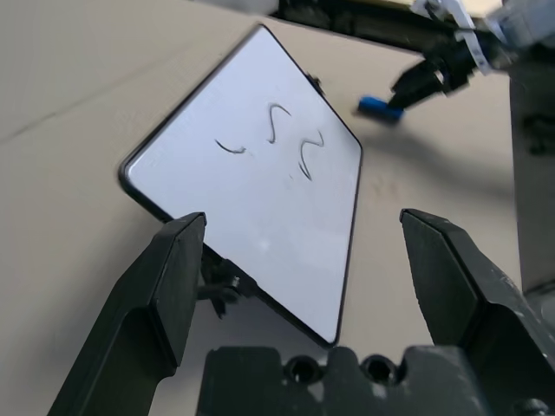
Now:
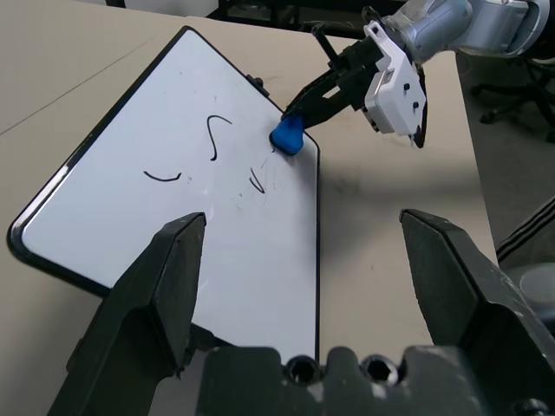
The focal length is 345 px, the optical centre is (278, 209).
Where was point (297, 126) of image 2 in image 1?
moved
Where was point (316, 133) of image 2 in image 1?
[362, 135]
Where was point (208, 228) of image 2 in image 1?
[261, 198]
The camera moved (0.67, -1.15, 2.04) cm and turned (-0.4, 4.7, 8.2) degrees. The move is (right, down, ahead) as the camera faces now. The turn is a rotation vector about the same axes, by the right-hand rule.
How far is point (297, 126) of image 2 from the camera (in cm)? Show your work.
Same point in image 1: it moved, so can't triangulate
Depth by eye ≈ 22.0 cm
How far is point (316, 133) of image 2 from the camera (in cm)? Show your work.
Same point in image 1: (362, 135)
Lens distortion: small
Corrected for the turn = (362, 135) rotated by (0.4, -4.7, -8.2) degrees = (321, 125)
Disparity in y = 125 − 133 = -8 px, too small to triangulate
Depth by eye ≈ 27.4 cm
